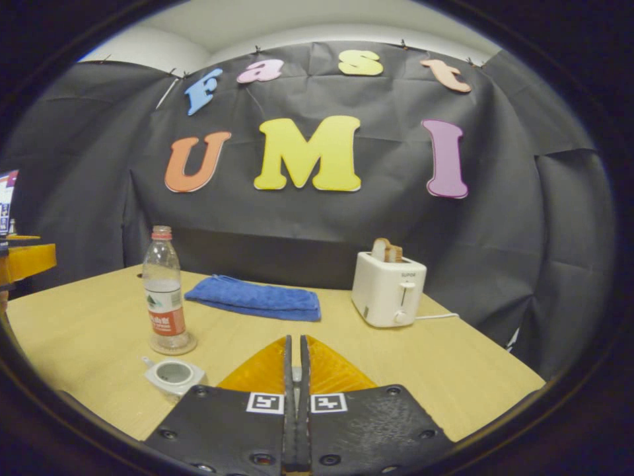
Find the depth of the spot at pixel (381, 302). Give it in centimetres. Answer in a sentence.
The distance from the camera to the spot at pixel (381, 302) is 40.5 centimeters.

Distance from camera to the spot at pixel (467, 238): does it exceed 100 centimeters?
no

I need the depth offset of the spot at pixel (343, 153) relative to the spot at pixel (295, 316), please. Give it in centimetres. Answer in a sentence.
Subtracting the depth of the spot at pixel (295, 316) from that of the spot at pixel (343, 153) gives 16.2 centimeters.

